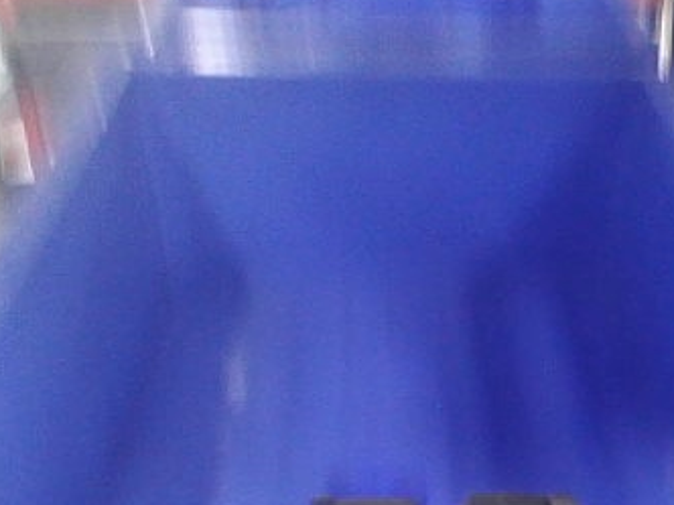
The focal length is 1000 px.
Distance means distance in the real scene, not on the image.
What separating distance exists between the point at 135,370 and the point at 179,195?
0.130m

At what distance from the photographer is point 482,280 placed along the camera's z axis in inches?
27.44

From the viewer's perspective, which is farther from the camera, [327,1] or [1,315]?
[327,1]

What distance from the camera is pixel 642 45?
648 mm

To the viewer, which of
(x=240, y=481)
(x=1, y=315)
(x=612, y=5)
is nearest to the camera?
(x=1, y=315)

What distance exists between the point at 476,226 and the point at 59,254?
0.954ft

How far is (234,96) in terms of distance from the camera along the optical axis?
2.136 ft

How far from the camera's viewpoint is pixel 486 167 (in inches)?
25.85

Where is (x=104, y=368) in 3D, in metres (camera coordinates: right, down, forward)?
(-0.123, 0.062, 0.552)

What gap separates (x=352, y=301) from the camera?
697mm

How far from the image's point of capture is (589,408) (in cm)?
58.8

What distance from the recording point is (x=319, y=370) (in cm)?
63.7

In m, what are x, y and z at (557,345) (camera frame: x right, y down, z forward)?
(0.143, 0.061, 0.643)

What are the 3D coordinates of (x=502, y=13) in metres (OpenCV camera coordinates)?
(0.175, -0.254, 1.063)

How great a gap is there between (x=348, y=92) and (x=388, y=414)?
0.674 feet

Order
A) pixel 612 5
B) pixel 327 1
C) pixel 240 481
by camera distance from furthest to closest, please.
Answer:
1. pixel 327 1
2. pixel 612 5
3. pixel 240 481

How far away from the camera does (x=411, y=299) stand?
0.696 meters

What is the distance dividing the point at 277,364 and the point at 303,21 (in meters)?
0.521

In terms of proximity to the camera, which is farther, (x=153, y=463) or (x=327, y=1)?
(x=327, y=1)

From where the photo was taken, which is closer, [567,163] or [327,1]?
[567,163]

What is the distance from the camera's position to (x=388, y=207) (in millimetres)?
678

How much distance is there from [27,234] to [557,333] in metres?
0.343

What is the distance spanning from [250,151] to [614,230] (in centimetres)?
24.3
